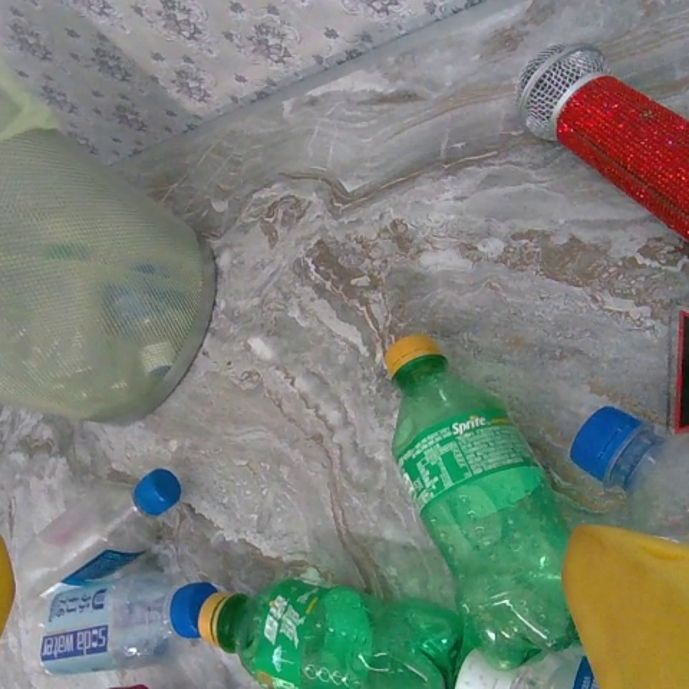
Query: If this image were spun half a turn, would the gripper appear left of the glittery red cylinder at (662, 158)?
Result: No.
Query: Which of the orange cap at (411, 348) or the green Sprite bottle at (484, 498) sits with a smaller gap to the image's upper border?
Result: The orange cap.
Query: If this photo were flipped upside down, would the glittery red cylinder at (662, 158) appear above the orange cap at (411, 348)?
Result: No.
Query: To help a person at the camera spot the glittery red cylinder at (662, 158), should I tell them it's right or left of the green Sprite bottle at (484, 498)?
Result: Right.
